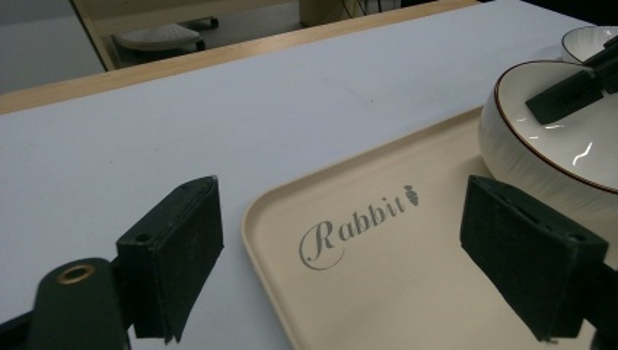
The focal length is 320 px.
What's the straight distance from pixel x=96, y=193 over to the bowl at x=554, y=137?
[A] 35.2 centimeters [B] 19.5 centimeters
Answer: [A] 35.2 centimeters
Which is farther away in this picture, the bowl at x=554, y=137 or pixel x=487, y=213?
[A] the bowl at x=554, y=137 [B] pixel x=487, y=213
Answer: [A] the bowl at x=554, y=137
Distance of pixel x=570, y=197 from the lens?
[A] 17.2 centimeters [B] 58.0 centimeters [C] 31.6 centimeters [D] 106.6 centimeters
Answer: [A] 17.2 centimeters
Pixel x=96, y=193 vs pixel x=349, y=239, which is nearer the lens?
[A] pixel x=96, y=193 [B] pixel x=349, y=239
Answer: [B] pixel x=349, y=239
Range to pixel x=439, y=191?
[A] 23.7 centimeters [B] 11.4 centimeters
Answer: [A] 23.7 centimeters
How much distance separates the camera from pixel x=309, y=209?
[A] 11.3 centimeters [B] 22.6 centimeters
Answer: [B] 22.6 centimeters
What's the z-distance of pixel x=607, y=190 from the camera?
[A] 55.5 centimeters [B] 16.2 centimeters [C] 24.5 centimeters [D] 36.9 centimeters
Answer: [B] 16.2 centimeters
